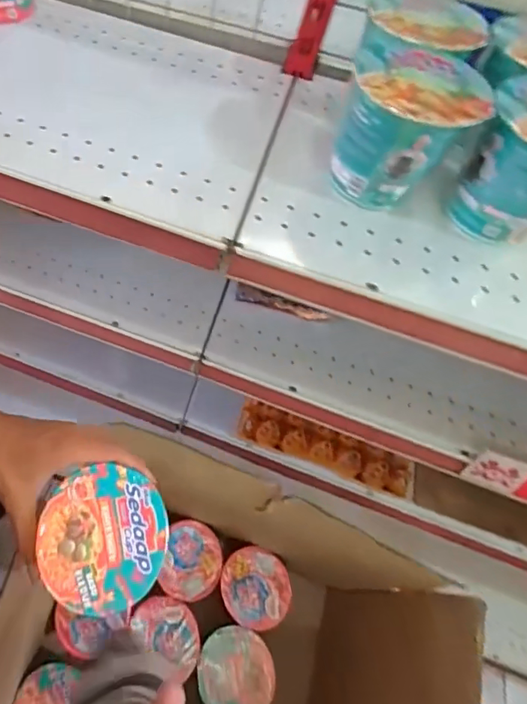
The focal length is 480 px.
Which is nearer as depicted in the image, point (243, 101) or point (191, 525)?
point (243, 101)

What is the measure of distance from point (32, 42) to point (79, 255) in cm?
27.4

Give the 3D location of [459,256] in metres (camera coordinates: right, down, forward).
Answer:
(0.166, -0.090, 0.456)

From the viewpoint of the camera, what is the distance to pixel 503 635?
1.22 metres

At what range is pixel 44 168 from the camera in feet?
1.27

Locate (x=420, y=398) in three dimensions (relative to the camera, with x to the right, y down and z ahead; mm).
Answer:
(185, 48, 669)

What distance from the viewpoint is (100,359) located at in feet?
2.81

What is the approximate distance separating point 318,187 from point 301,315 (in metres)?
0.25

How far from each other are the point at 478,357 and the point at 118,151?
1.206 ft

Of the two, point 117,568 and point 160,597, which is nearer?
point 117,568

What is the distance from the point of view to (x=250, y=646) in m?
0.77

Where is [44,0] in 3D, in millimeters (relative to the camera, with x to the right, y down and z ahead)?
(-281, -456, 514)

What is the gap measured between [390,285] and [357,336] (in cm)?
26.2

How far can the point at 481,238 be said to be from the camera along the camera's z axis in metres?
0.46

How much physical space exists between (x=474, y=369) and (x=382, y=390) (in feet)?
0.39

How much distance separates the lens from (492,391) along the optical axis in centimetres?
67.4

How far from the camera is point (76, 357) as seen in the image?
84.7 centimetres

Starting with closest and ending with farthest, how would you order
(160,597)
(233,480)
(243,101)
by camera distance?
(243,101), (233,480), (160,597)

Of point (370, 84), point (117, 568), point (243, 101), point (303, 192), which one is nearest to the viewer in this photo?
point (370, 84)

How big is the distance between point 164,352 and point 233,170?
0.27 metres

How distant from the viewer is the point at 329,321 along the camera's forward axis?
68.8cm

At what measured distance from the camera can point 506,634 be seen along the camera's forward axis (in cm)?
122.6

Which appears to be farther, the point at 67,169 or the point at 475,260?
the point at 475,260
